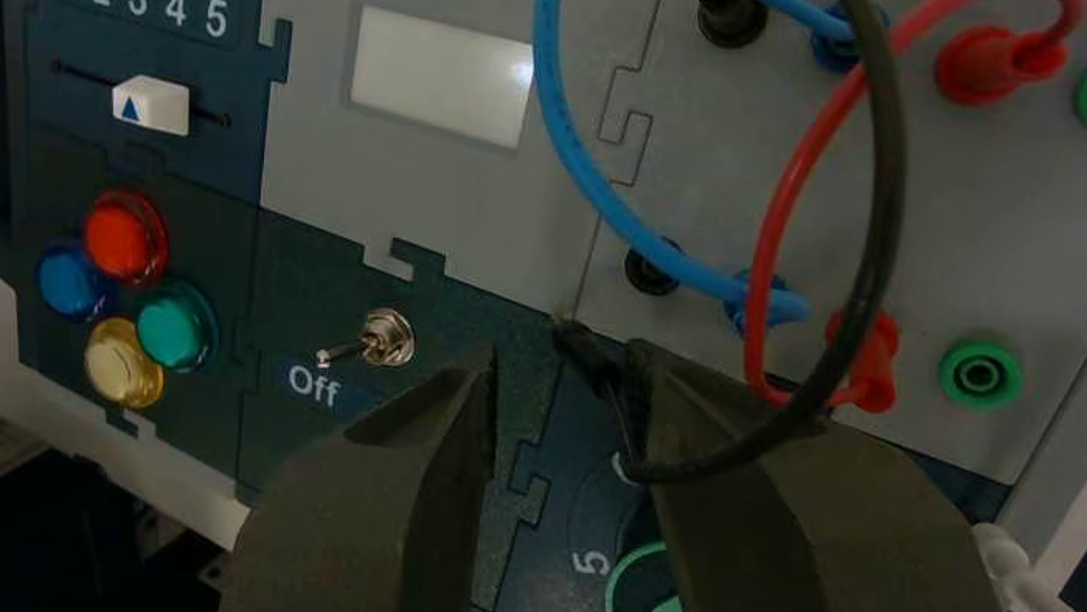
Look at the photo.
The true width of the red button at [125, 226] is 2.7 centimeters.
